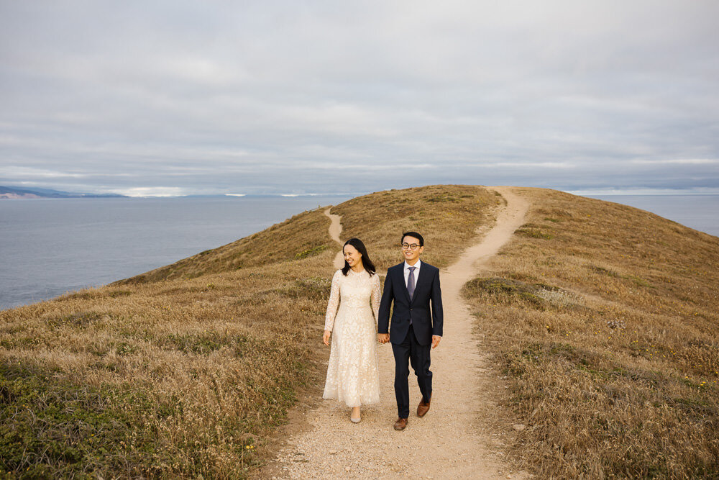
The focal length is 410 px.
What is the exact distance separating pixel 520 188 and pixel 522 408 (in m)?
55.8

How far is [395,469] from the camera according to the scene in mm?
5367

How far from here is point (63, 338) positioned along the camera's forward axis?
852 centimetres

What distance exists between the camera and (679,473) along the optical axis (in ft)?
15.4

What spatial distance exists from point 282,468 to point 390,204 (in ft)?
147

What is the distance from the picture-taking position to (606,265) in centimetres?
2436

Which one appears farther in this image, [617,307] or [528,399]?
[617,307]

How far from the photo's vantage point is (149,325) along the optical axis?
32.7ft

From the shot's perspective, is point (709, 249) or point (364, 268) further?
point (709, 249)

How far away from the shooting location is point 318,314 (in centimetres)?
1264

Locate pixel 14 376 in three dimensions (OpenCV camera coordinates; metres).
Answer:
(-5.11, 2.02, 6.00)

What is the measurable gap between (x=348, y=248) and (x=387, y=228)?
2859 centimetres

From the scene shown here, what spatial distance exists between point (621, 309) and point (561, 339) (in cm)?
651

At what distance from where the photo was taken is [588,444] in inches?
215

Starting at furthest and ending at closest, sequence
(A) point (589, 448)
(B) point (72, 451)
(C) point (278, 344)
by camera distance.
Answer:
(C) point (278, 344), (A) point (589, 448), (B) point (72, 451)

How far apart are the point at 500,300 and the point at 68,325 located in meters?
13.3

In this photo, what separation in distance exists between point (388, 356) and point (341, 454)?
461cm

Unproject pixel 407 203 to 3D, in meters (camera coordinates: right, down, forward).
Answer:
(5.57, -4.27, 47.22)

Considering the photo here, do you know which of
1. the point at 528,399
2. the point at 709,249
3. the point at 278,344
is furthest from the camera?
the point at 709,249

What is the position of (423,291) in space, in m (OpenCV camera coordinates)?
(0.96, 0.78, 6.08)

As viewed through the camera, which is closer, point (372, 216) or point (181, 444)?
point (181, 444)

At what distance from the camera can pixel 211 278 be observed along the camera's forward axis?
21.3m

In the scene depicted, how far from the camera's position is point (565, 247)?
94.9ft
